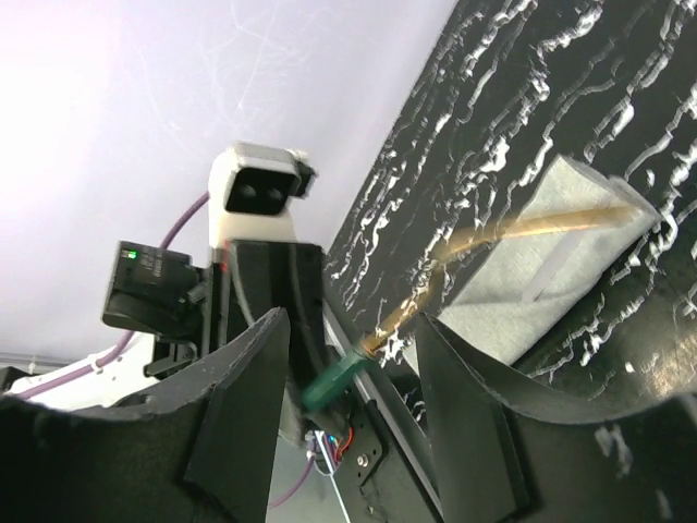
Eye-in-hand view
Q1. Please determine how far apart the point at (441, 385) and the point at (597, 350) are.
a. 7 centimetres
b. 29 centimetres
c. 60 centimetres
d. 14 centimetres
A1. b. 29 centimetres

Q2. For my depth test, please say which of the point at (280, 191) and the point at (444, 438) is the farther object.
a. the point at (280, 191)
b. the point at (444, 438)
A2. a. the point at (280, 191)

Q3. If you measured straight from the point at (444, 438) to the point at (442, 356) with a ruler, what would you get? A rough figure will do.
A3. 2 centimetres

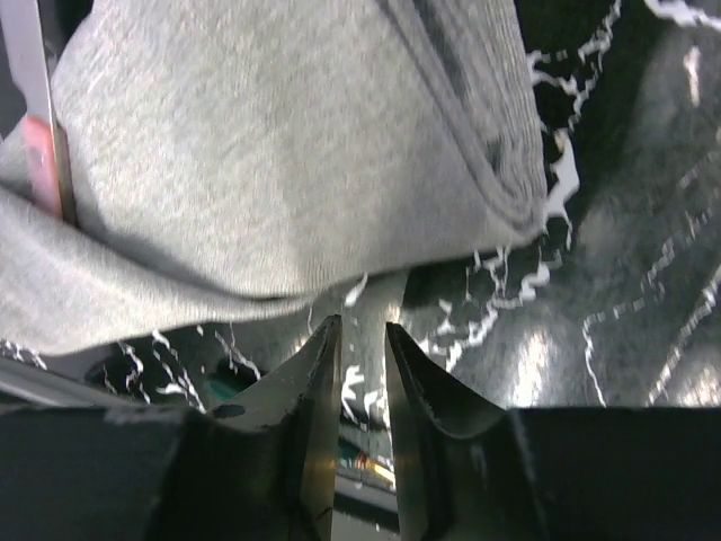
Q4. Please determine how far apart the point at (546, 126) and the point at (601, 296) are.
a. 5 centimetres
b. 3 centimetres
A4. a. 5 centimetres

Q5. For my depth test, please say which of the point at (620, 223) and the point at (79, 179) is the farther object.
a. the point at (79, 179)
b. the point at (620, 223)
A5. a. the point at (79, 179)

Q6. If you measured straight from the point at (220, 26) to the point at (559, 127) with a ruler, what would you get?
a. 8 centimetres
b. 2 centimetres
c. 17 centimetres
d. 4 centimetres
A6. a. 8 centimetres

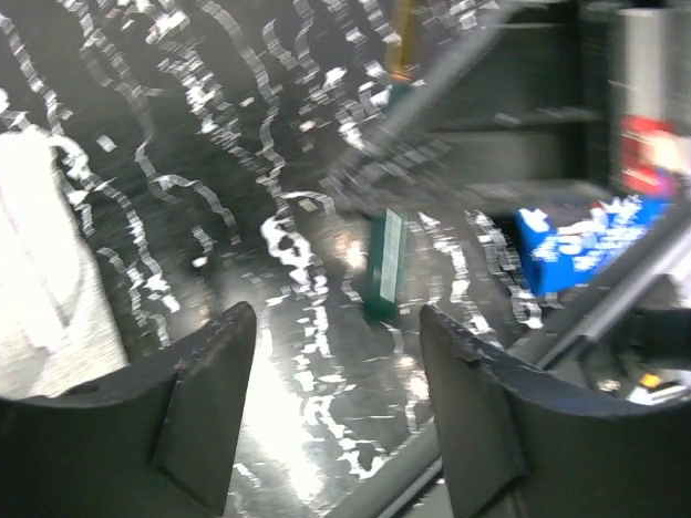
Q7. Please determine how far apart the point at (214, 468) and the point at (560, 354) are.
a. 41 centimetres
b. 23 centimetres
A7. a. 41 centimetres

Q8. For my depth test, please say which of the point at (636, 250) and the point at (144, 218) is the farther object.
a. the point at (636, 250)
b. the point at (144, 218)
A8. a. the point at (636, 250)

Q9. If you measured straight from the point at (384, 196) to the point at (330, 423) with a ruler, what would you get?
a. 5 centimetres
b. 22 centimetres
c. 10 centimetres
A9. b. 22 centimetres

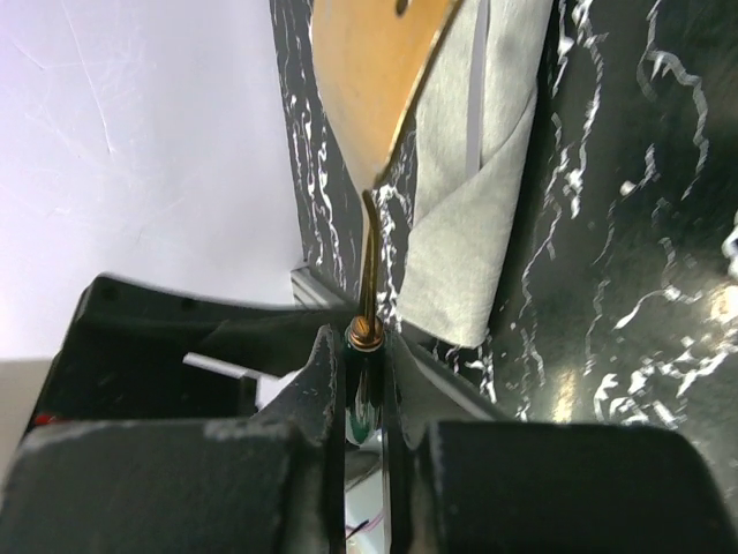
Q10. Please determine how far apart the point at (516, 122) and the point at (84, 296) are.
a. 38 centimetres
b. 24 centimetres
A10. b. 24 centimetres

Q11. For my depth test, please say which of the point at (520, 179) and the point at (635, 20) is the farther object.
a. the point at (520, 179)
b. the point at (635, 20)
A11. a. the point at (520, 179)

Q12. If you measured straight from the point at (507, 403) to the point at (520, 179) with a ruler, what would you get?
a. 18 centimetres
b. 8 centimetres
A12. a. 18 centimetres

